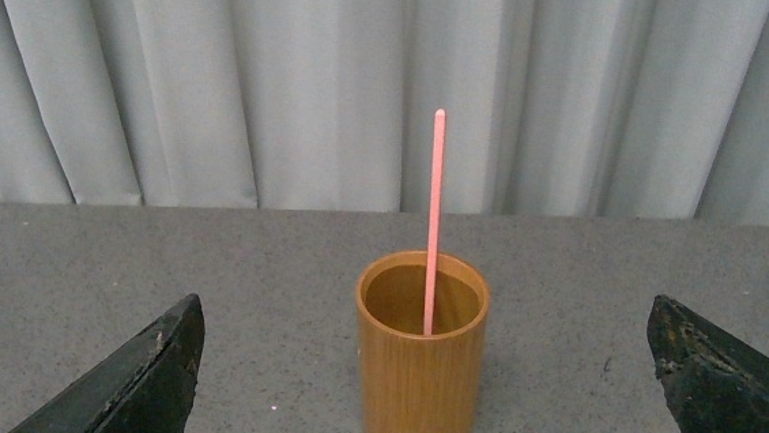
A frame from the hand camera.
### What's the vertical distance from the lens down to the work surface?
~355 millimeters

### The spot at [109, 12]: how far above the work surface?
~224 millimeters

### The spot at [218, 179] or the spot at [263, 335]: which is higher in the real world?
the spot at [218, 179]

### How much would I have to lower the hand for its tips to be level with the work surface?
~284 millimeters

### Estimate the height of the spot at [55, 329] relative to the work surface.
~0 millimeters

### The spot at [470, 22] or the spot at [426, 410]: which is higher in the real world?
the spot at [470, 22]

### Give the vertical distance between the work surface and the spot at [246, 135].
~92 millimeters

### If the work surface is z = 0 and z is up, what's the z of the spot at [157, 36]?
~211 millimeters

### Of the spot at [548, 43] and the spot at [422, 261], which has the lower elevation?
the spot at [422, 261]

